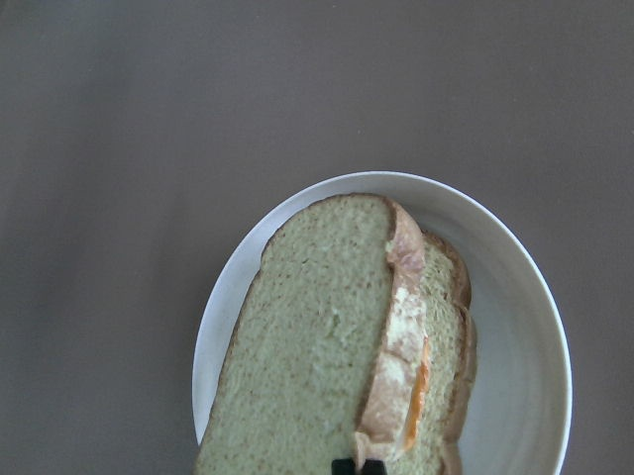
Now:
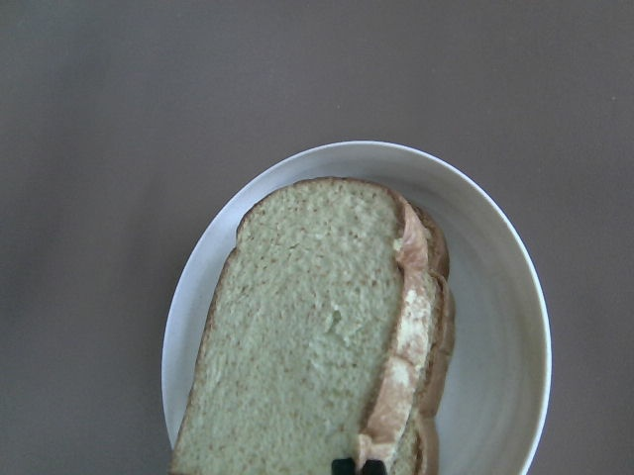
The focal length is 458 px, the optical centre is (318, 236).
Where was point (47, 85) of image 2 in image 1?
[70, 102]
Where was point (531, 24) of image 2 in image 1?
[550, 58]
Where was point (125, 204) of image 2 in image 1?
[150, 223]
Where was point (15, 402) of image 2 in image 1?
[46, 413]
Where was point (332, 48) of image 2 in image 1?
[353, 76]
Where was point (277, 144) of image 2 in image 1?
[300, 169]
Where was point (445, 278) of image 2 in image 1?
[467, 308]
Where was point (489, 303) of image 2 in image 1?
[511, 333]
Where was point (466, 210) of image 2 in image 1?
[487, 242]
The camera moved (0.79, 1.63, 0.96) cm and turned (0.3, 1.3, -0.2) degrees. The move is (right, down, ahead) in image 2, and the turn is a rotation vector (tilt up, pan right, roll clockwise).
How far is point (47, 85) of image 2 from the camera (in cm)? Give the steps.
In image 1: (70, 102)
Lens distortion: small
Corrected for the turn = (70, 102) rotated by (-0.3, -1.3, 0.2) degrees = (57, 102)
Disparity in y = 102 - 85 = 17 px
Pixels from centre = 102 - 236 = -134 px
Depth = (focal length * move down - pixels from centre * move ahead) / disparity = (458 * 1.63 - (-134) * 0.96) / 17 = (746.54 - (-128.64)) / 17 = 875.18 / 17 = 51.5 cm
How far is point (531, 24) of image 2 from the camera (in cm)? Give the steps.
In image 1: (550, 58)
Lens distortion: small
Corrected for the turn = (550, 58) rotated by (-0.3, -1.3, 0.2) degrees = (537, 63)
Disparity in y = 63 - 24 = 39 px
Pixels from centre = 63 - 236 = -173 px
Depth = (focal length * move down - pixels from centre * move ahead) / disparity = (458 * 1.63 - (-173) * 0.96) / 39 = (746.54 - (-166.08)) / 39 = 912.62 / 39 = 23.4 cm
